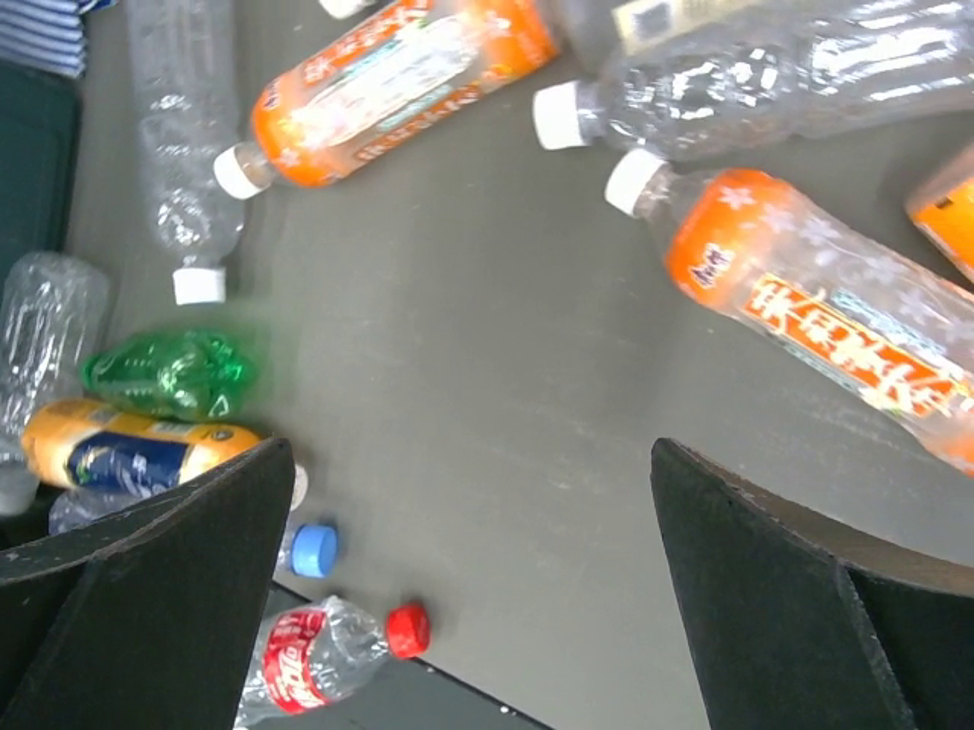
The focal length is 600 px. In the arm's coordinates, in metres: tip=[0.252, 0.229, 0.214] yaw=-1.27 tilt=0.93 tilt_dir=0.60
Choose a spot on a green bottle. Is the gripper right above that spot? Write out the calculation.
Green bottle: at (190, 373)
Spot straight below the gripper: (605, 406)
Error right in the image ~ -0.249 m
Error up in the image ~ 0.015 m
Image right, in the arm's axes = (cos(yaw), sin(yaw)) = (cos(-1.27), sin(-1.27)) = (0.296, -0.955)
Image up, in the arm's axes = (-sin(yaw), cos(yaw)) = (0.955, 0.296)
Move = error right * image right + error up * image up = -0.249 * (0.296, -0.955) + 0.015 * (0.955, 0.296) = (-0.059, 0.242) m
Goal = tip + move = (0.252, 0.229) + (-0.059, 0.242) = (0.193, 0.471) m
Length of the move = sqrt((-0.059)**2 + 0.242**2) = 0.249 m
Lined up (within 0.02 m)? 0.249 >= 0.02, so no
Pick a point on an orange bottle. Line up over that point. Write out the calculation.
Orange bottle: at (423, 57)
Spot straight below the gripper: (605, 406)
Error right in the image ~ -0.082 m
Error up in the image ~ 0.178 m
Image right, in the arm's axes = (cos(yaw), sin(yaw)) = (cos(-1.27), sin(-1.27)) = (0.296, -0.955)
Image up, in the arm's axes = (-sin(yaw), cos(yaw)) = (0.955, 0.296)
Move = error right * image right + error up * image up = -0.082 * (0.296, -0.955) + 0.178 * (0.955, 0.296) = (0.146, 0.131) m
Goal = tip + move = (0.252, 0.229) + (0.146, 0.131) = (0.398, 0.360) m
Length of the move = sqrt(0.146**2 + 0.131**2) = 0.196 m
Lined up to begin with (within 0.02 m)? 0.196 >= 0.02, so no
